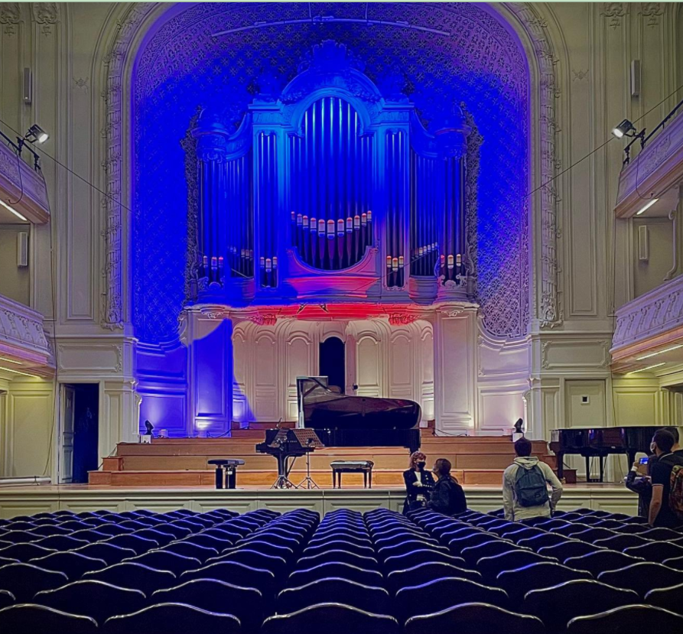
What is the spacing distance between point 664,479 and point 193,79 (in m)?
14.6

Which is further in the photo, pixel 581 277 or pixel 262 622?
pixel 581 277

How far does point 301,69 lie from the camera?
18.6 meters

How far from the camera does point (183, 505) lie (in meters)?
11.7

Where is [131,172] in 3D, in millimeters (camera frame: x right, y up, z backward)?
(-3791, 2615, -16688)

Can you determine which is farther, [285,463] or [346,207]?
[346,207]

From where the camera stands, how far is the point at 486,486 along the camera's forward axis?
43.8 ft

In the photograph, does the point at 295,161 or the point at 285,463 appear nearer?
the point at 285,463

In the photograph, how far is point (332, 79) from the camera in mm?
17891

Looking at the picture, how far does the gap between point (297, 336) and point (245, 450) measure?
448 cm

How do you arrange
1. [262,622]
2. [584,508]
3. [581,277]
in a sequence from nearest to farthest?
[262,622]
[584,508]
[581,277]

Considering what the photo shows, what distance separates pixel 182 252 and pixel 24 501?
746 cm

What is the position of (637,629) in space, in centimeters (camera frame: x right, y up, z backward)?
(104, -109, -324)

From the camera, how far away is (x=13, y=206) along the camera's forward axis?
591 inches

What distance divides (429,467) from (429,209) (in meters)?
5.50

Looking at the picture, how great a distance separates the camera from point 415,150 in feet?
59.2

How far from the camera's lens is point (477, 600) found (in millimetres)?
3600

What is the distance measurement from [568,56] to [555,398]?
606 cm

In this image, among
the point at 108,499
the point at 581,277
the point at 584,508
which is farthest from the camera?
the point at 581,277

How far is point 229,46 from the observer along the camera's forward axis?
1884 centimetres

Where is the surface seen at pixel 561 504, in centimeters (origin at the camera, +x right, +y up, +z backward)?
(276, -235, -1159)

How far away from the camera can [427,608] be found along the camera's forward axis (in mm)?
3594

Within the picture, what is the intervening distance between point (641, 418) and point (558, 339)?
1951 millimetres
